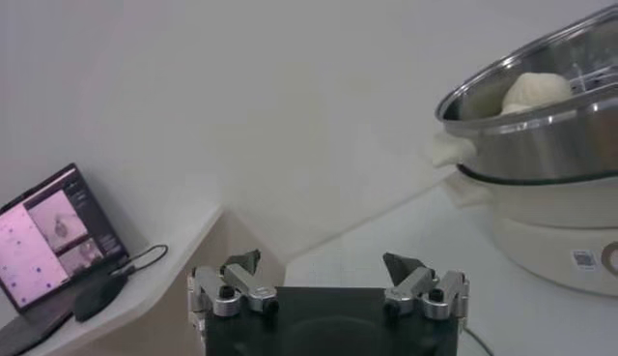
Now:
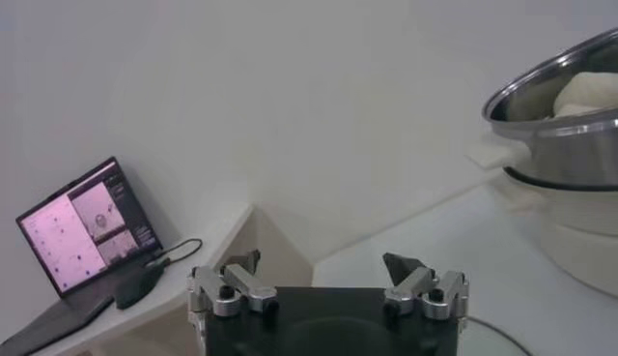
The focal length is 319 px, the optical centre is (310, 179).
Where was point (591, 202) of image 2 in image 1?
[530, 196]
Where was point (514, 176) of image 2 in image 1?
[465, 173]
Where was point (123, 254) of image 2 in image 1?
[86, 264]
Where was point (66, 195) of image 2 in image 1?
[21, 205]
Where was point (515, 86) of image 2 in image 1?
[465, 87]
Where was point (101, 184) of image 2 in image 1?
[61, 192]
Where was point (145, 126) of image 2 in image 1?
[106, 130]
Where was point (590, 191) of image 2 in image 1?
[528, 185]
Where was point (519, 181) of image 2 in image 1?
[469, 177]
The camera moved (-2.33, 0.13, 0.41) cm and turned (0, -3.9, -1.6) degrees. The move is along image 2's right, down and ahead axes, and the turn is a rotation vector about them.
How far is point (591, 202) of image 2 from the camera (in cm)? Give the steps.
Match in image 1: (530, 196)
Lens distortion: small
Without the rotation = (530, 196) rotated by (0, 3.9, 1.6) degrees = (563, 204)
Shift in x = 563 − 591 = -28 px
Pixels from centre = 563 − 310 = 253 px
Depth = (focal length × move right − pixels from centre × move ahead) / shift = (319 × (-2.33) − 253 × 0.41) / (-28) = (-743.27 − 103.73) / (-28) = -847 / (-28) = 30.2 cm
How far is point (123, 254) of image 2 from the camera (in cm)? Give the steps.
Match in image 1: (86, 264)
Lens distortion: small
Without the rotation = (86, 264) rotated by (0, 3.9, 1.6) degrees = (115, 255)
Shift in x = 115 − 123 = -8 px, too small to triangulate
Estimated depth ≈ 77.9 cm
